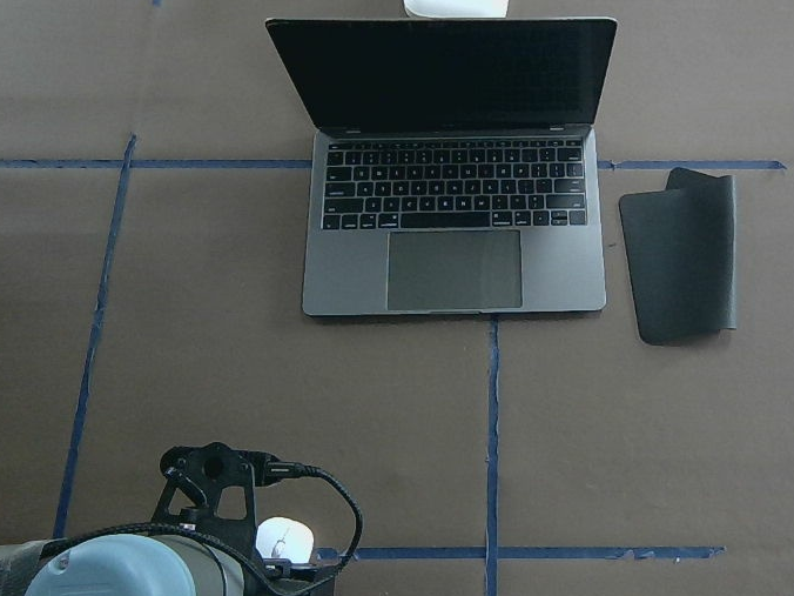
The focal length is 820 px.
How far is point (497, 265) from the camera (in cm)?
85.0
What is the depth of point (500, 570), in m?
0.75
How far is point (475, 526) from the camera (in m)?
0.77
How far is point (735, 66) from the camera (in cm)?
94.4
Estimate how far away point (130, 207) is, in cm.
87.4
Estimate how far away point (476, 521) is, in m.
0.77
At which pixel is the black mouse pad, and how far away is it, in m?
(681, 235), 0.862 m
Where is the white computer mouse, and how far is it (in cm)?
(277, 538), 73.9 cm
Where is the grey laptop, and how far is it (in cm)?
(453, 169), 89.0 cm
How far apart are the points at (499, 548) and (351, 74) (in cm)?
52.4
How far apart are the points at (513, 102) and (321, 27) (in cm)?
23.9
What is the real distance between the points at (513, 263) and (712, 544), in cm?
33.1
